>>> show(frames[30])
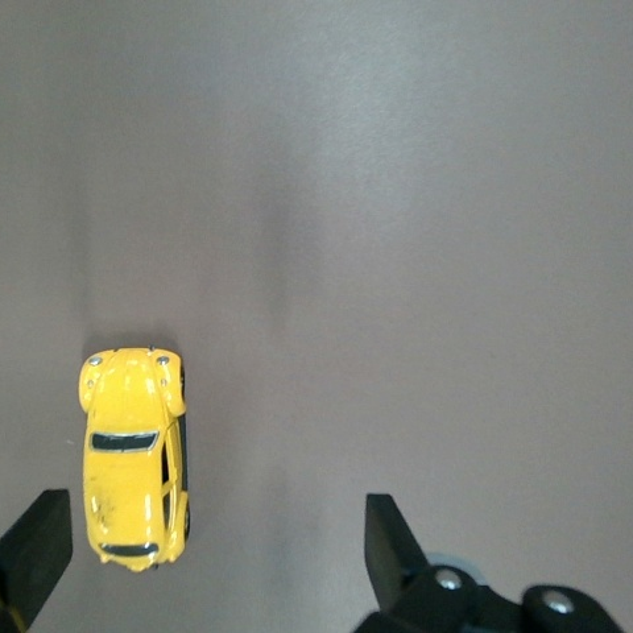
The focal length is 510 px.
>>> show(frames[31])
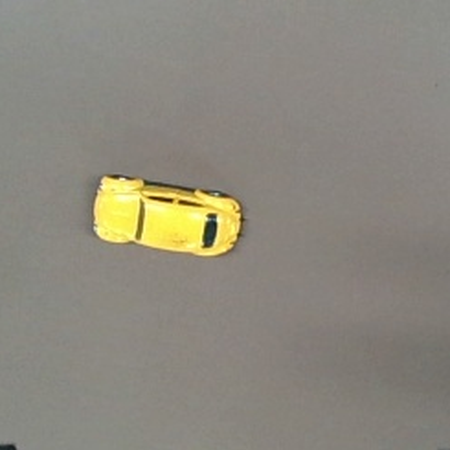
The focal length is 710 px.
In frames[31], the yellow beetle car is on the left.
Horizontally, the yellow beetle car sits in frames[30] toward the left.
